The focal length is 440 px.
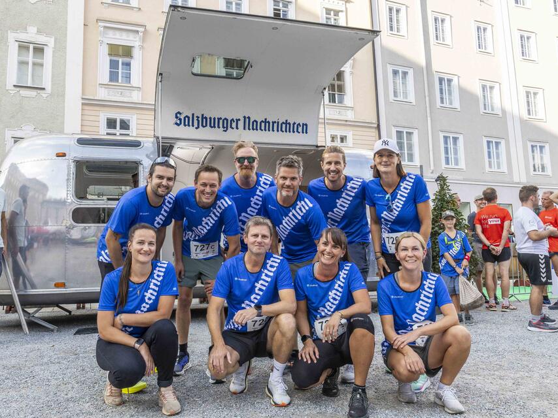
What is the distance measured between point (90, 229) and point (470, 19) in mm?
21792

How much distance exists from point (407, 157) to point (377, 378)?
1657 cm

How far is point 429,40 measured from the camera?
20232 mm

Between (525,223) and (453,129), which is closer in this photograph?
(525,223)

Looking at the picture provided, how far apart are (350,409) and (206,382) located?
126cm

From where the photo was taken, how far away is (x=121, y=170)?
19.3 feet

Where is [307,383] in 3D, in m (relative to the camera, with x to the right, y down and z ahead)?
(0.19, 1.19, 3.00)

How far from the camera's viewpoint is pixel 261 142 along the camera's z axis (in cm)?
657

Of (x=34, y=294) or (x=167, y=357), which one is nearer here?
(x=167, y=357)

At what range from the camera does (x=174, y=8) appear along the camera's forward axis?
486cm

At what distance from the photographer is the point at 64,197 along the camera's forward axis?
221 inches

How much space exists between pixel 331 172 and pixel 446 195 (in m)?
4.59

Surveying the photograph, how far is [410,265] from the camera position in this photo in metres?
3.04

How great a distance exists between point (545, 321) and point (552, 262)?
2.95m

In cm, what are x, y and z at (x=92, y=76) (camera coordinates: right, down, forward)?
(-632, -451, 1478)

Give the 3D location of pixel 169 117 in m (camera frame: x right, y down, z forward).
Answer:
(-1.49, -1.26, 5.97)

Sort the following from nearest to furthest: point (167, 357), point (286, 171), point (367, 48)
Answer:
point (167, 357), point (286, 171), point (367, 48)

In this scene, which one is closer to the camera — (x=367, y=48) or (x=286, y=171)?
(x=286, y=171)

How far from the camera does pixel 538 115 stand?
22.2m

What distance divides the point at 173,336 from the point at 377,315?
176 inches

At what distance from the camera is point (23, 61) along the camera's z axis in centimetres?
1399

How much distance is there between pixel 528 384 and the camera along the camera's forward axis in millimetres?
3355

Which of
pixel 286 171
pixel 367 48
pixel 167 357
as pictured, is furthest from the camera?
pixel 367 48
